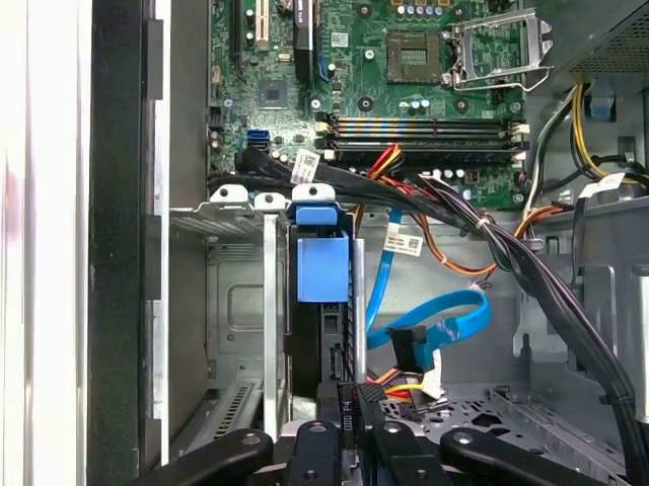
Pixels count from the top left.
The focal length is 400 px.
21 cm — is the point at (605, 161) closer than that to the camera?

no

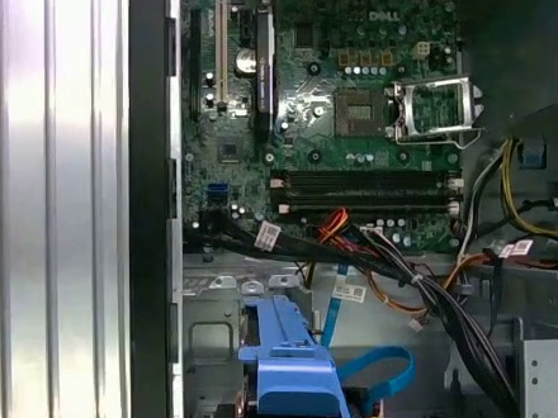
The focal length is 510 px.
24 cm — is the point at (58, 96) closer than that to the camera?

no

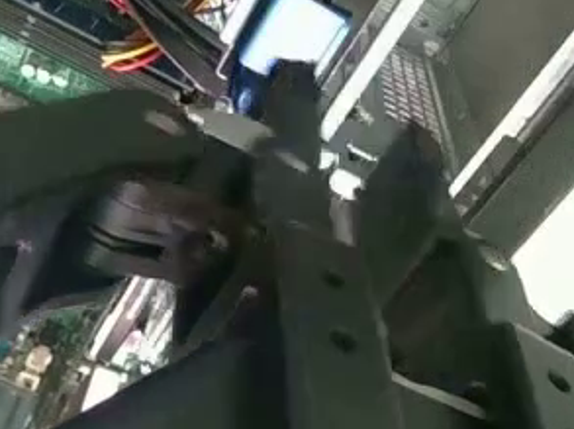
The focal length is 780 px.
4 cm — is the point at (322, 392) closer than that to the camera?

no

